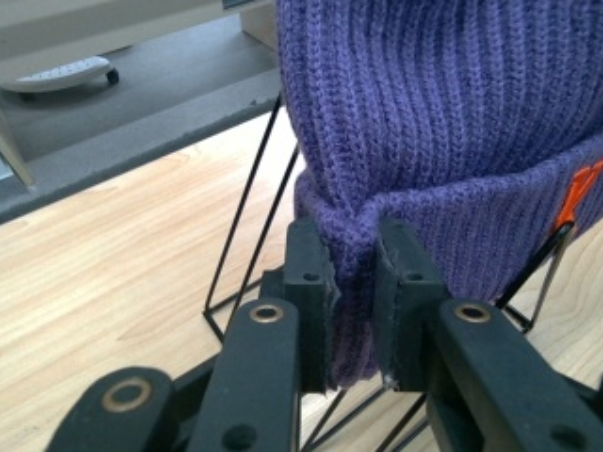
The scene depth at the point at (83, 142) is 1.39 metres.
Out of the point at (0, 388) and the point at (274, 89), the one further from the camera is the point at (274, 89).
In camera coordinates, the point at (55, 164) has a depth of 1.32 metres.
Measured from the camera, the point at (583, 174) is 0.11 metres away.
The estimated depth of the point at (232, 102) from the camera is 1.53 metres.
The segment joining the point at (110, 76) and the point at (55, 164) has a length of 0.50 metres.
From the viewpoint of this photo, the point at (110, 76) is 1.62 metres away.
